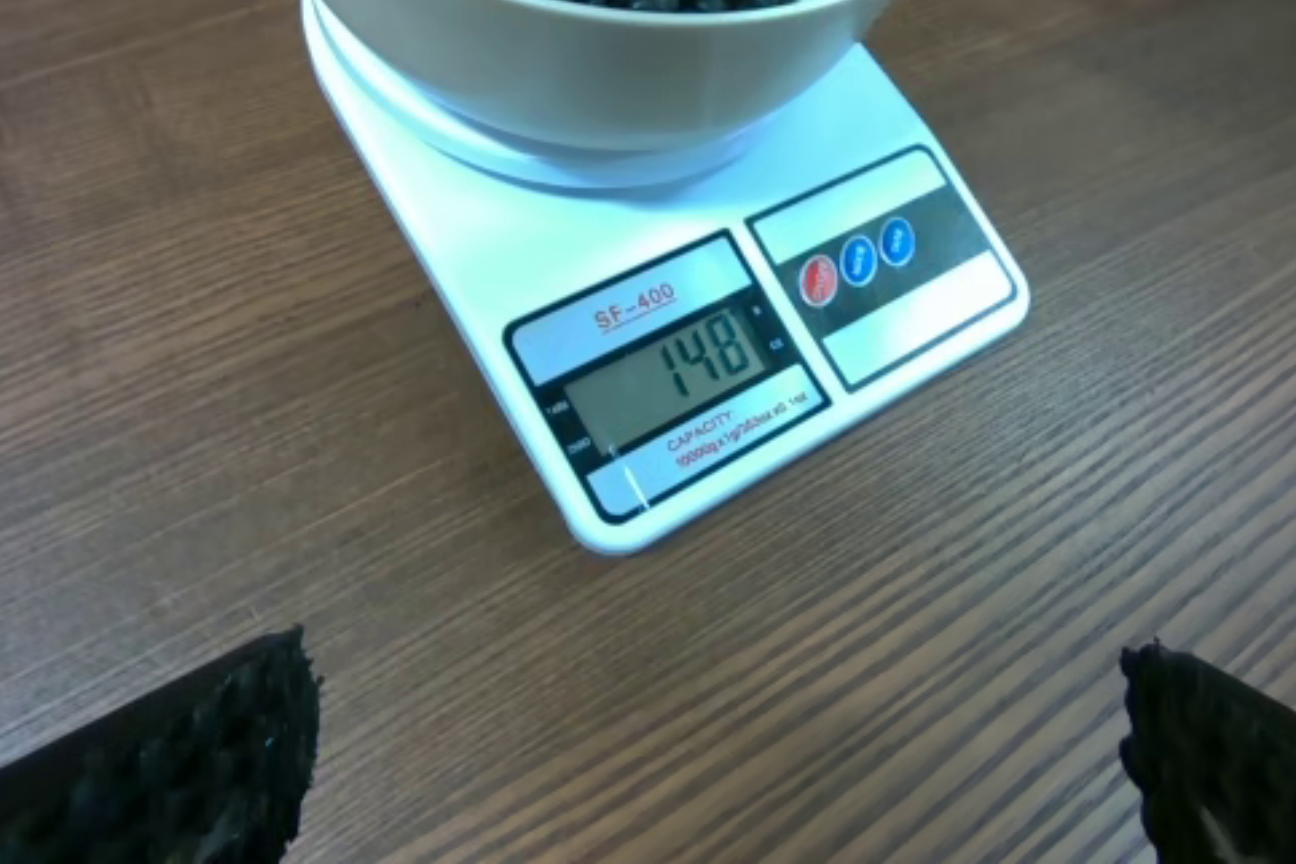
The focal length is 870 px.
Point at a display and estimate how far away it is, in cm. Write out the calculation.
Location: (704, 358)
Edges: (583, 420), (753, 335)
Size in pixels = sqrt((753 - 583)^2 + (420 - 335)^2) = 190 px
Actual size: about 5.0 cm
Depth = focal length * actual size / size in pixels = 870 * 5.0 / 190 = 22.9 cm
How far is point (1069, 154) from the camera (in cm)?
30.9
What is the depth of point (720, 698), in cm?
21.3
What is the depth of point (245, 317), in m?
0.222
